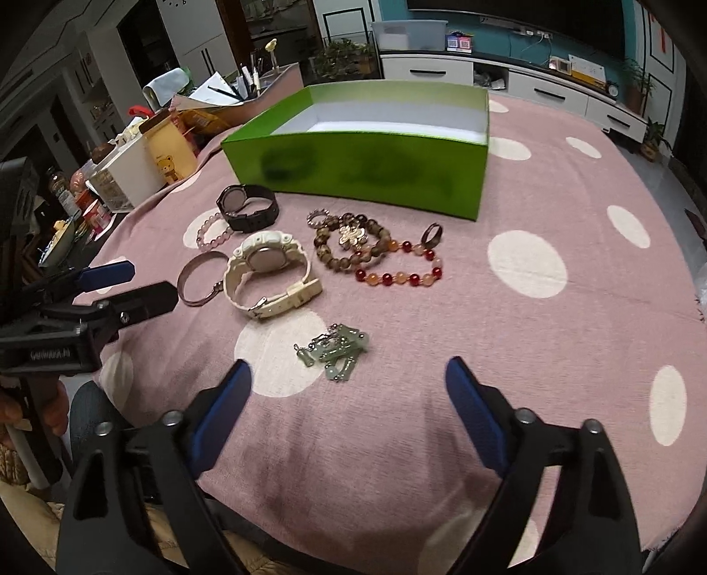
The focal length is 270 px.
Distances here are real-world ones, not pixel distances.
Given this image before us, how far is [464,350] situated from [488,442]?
0.298ft

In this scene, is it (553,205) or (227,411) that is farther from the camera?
(553,205)

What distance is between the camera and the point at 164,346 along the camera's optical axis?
19.6 cm

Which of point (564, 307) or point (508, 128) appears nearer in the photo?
point (564, 307)

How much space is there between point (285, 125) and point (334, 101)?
92mm

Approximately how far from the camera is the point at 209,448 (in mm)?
67

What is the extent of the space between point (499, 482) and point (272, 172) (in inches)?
12.90

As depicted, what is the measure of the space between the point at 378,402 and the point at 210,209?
0.983ft

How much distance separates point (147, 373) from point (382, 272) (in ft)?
0.72

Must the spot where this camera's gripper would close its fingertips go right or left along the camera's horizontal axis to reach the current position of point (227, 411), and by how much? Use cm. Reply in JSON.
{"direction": "left", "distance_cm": 4.5}

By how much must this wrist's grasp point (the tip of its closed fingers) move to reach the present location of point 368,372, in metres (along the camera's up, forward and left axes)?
(-0.015, 0.030, -0.010)

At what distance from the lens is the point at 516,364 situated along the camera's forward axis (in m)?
0.14

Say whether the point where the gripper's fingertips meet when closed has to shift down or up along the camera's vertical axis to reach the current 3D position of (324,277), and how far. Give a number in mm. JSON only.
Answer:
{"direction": "up", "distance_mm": 44}

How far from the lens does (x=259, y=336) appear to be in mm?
187

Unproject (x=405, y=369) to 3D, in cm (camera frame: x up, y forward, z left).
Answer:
(-4.9, 15.6, -3.4)

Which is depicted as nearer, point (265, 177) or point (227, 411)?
point (227, 411)

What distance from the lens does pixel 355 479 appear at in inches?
4.84

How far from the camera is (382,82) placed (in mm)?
304

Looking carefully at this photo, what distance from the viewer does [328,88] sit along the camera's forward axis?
339mm

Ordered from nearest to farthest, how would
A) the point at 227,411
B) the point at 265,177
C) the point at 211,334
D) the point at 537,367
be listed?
the point at 227,411
the point at 537,367
the point at 211,334
the point at 265,177

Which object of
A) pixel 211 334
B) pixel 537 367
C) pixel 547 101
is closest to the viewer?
pixel 537 367

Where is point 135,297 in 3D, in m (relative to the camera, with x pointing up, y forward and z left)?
(-0.005, 0.109, 0.111)

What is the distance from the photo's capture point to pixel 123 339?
8.22 inches

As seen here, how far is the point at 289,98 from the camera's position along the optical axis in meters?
0.32

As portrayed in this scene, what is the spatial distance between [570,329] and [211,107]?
2.032 feet

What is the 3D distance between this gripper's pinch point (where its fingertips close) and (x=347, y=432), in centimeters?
4.8

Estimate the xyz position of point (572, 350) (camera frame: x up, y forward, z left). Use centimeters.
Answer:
(-4.3, 13.4, -15.1)
